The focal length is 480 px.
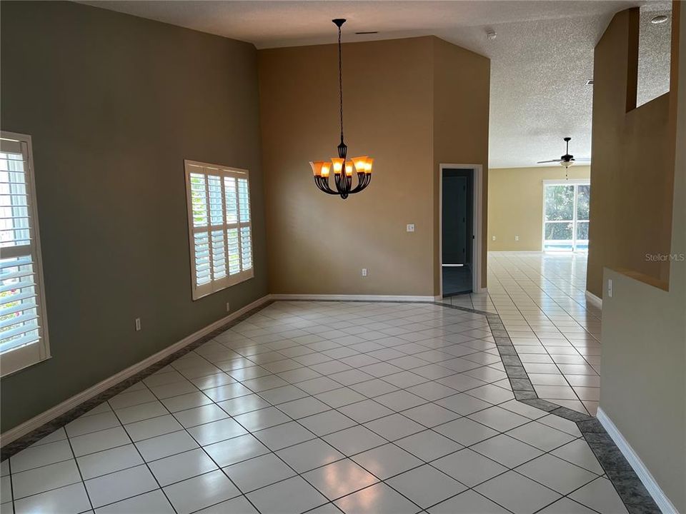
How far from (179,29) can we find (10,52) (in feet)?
7.07

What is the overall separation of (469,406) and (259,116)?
5011mm

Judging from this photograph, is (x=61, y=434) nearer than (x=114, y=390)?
Yes

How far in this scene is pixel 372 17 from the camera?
5.04 meters

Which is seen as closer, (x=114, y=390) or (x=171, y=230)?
(x=114, y=390)

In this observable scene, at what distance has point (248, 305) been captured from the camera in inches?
249

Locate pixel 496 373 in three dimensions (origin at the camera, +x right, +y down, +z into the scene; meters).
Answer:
(1.24, 0.95, 3.86)

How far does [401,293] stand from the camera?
6.71m

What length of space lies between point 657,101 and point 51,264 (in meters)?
5.22

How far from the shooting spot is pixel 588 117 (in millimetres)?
9625

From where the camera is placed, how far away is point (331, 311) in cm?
622

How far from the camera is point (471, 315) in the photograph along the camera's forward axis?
5852 millimetres

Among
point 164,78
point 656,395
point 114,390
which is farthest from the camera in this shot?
point 164,78

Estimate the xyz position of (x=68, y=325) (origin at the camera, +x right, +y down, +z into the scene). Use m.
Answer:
(-1.93, 0.48, 3.35)

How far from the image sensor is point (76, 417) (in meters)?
3.19

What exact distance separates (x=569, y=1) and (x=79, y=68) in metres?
4.37

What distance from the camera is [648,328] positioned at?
226 centimetres

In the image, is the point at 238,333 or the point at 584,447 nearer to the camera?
the point at 584,447

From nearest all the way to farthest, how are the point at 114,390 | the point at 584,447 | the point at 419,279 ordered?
the point at 584,447 → the point at 114,390 → the point at 419,279

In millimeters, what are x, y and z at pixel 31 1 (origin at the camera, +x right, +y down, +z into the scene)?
(-1988, -1629, 3037)

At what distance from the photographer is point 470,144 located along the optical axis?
6734 millimetres

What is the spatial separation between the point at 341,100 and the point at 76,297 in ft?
14.3

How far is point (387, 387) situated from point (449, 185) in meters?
6.92
